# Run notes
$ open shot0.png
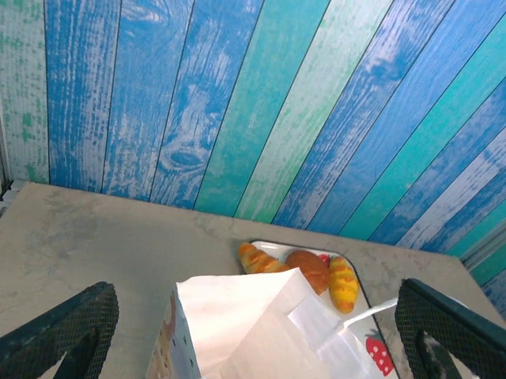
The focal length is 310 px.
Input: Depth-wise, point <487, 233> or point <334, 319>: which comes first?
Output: Point <334, 319> is in front.
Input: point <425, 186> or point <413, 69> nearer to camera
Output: Point <413, 69> is the nearer one.
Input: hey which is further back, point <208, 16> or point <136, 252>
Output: Point <136, 252>.
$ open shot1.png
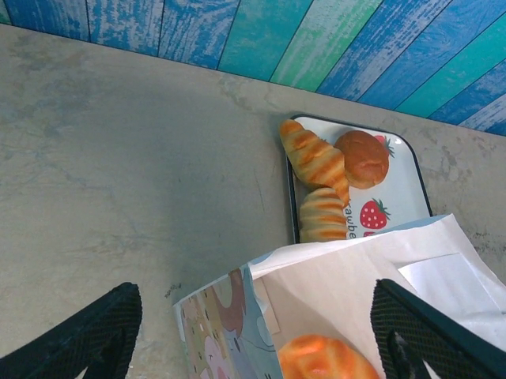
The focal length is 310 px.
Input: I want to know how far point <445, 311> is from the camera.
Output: Roughly 6.9 in.
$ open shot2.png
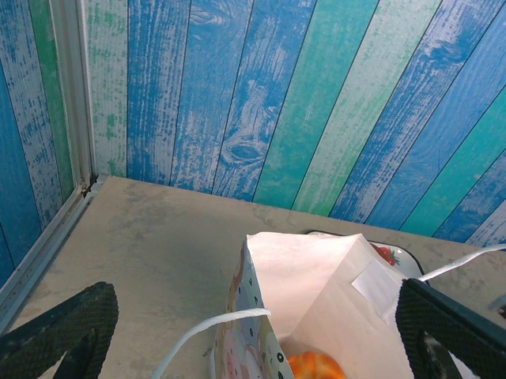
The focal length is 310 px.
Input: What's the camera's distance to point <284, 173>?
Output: 26.6 in or so.
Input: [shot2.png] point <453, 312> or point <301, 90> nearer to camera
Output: Point <453, 312> is nearer.
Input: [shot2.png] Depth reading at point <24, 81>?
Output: Maybe 16.7 in.
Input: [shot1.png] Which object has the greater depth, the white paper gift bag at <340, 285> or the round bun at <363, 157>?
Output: The round bun, I'd say.
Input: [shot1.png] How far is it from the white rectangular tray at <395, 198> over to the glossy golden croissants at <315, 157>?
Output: The distance is about 7.5 in.
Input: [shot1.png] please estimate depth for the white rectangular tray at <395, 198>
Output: The camera is 20.4 in from the white rectangular tray at <395, 198>.
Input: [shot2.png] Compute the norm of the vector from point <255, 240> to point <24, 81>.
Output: Close to 16.1 in.
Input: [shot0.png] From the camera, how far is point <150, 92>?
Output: Close to 20.3 in.
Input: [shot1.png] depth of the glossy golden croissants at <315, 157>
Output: Roughly 16.7 in from the viewpoint.
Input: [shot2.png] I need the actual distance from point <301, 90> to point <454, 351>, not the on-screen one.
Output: Around 21.5 in, point to point.
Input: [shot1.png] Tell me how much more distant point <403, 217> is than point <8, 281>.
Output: 8.5 in behind.
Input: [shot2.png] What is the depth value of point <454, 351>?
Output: Estimated at 2.7 in.
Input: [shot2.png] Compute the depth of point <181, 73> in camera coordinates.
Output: The camera is 21.5 in from point <181, 73>.
